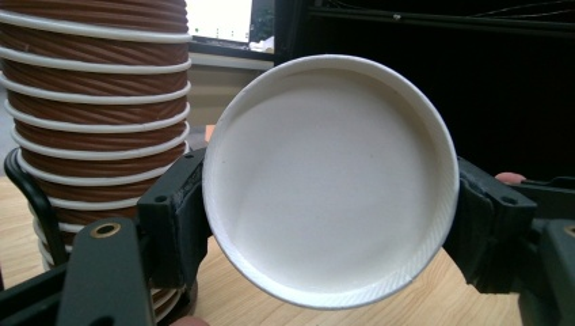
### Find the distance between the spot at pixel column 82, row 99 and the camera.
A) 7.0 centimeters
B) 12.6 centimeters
B

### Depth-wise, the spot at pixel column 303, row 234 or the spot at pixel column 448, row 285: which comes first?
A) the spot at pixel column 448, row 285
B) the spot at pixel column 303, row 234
B

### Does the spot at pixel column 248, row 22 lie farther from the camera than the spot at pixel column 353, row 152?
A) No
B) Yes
B

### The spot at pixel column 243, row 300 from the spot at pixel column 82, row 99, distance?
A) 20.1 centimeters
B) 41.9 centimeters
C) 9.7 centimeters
A

